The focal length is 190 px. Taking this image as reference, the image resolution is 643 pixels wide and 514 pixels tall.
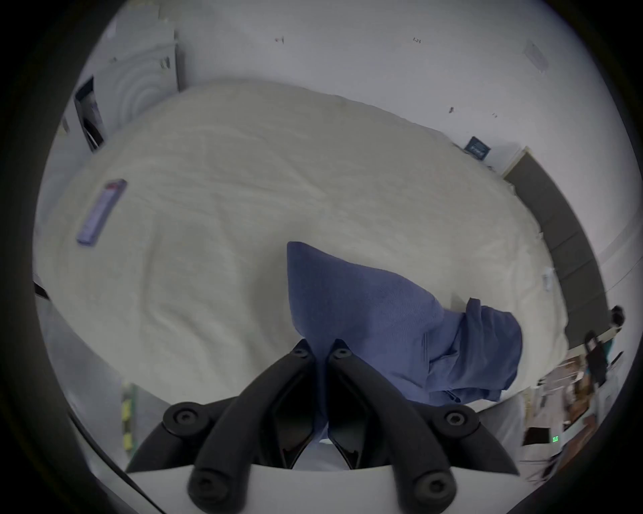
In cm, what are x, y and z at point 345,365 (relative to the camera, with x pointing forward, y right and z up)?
(7.5, 1.0, -4.8)

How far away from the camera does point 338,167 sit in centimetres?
35.7

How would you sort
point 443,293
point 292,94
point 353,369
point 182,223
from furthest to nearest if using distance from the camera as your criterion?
point 292,94 → point 443,293 → point 182,223 → point 353,369

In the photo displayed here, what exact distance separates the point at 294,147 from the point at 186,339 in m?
0.395

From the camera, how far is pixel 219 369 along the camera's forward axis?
171 millimetres

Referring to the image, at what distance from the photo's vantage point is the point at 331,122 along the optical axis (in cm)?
46.1

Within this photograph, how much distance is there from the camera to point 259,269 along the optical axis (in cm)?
23.4

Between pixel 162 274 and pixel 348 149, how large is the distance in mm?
440

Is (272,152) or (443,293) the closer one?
(443,293)

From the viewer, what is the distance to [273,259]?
24.4cm

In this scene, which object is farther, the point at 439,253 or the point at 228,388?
the point at 439,253

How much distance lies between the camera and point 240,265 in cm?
23.0

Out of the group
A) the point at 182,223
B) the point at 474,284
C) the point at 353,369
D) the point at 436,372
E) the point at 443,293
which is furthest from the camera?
the point at 474,284

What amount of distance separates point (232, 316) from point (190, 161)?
1.047 feet

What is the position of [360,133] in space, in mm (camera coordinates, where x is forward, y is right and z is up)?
(468, 110, 362)

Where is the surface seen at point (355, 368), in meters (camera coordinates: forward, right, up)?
(0.073, 0.014, -0.048)

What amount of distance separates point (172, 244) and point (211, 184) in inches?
4.79

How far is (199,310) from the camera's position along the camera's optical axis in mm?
193

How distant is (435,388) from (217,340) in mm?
286

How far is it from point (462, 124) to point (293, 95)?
0.943 metres

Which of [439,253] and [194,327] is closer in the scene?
[194,327]

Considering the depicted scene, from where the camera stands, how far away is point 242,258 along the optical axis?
0.235m

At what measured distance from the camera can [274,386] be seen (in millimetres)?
62
